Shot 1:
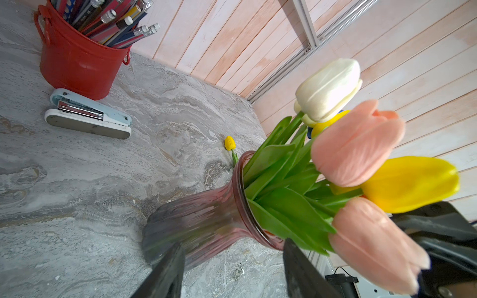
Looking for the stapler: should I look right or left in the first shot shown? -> left
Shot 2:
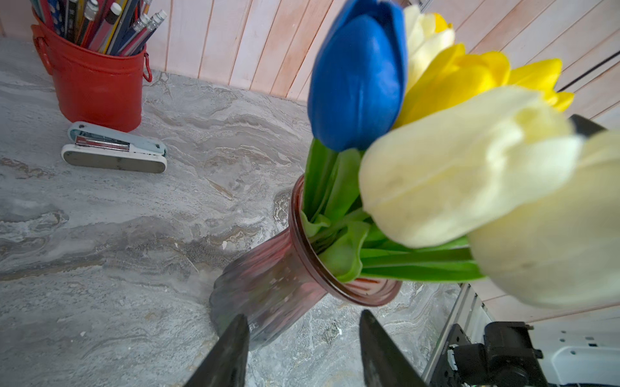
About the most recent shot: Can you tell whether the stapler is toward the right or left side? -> left
